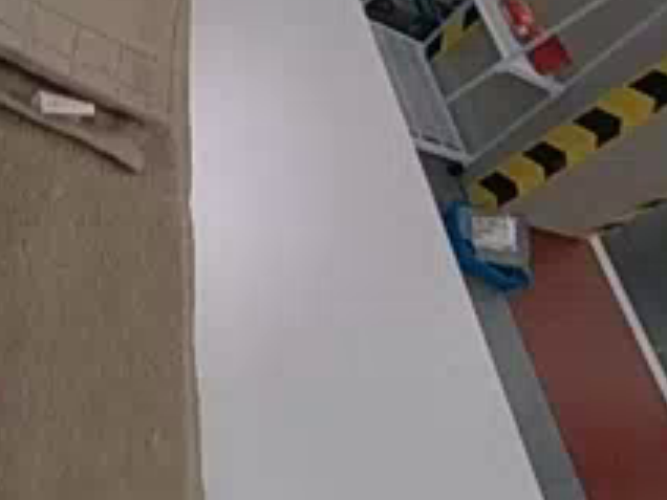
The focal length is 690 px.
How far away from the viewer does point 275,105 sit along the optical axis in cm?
50.9

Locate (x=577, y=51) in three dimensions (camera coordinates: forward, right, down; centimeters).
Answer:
(222.4, 76.9, -63.3)

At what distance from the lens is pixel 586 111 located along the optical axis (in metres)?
2.184

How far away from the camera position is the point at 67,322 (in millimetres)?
302

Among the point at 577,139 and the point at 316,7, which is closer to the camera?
the point at 316,7

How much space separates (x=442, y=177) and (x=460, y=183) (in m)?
0.109

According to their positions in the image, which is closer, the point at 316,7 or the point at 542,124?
the point at 316,7

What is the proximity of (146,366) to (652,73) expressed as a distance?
2.079 metres

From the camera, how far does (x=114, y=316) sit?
0.320m

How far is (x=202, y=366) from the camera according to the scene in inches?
14.05

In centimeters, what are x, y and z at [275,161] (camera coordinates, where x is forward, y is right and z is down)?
(47.6, -4.2, -6.2)

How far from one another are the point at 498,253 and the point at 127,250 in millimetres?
1966

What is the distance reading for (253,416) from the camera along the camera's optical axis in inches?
14.36

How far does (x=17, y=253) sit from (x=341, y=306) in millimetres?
216

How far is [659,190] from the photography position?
270.5cm

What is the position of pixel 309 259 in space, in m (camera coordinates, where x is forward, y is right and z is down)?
(0.452, -0.017, 0.006)

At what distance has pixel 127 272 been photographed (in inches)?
13.16

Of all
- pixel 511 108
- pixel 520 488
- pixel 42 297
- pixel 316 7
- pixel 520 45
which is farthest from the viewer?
pixel 511 108

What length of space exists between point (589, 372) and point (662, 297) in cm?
106.0

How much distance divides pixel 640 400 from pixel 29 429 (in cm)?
268.9

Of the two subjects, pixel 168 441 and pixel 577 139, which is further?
pixel 577 139

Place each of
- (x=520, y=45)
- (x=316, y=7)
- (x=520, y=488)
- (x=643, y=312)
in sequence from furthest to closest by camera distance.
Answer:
(x=643, y=312)
(x=520, y=45)
(x=316, y=7)
(x=520, y=488)

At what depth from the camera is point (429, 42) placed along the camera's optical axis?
2668 millimetres
